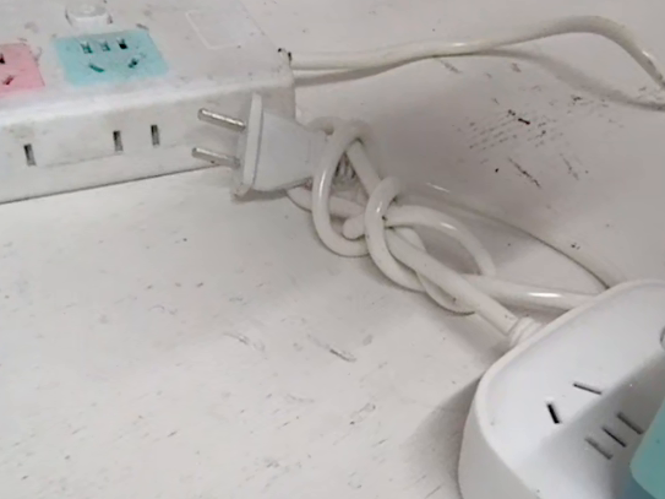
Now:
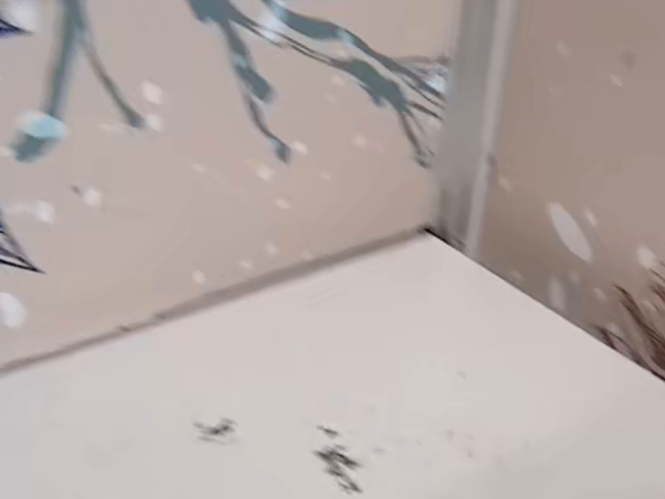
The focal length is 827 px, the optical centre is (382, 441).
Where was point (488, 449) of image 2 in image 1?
out of view
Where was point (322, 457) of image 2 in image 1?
out of view
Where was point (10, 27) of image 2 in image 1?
out of view
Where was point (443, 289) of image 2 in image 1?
out of view
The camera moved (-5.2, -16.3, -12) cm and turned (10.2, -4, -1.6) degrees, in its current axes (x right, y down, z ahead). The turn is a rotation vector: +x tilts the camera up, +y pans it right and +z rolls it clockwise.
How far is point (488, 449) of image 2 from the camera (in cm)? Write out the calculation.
In image 1: out of view, so can't triangulate
Depth by eye ≈ 59.9 cm
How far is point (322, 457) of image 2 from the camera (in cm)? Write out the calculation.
In image 1: out of view, so can't triangulate
Depth by eye ≈ 57.9 cm
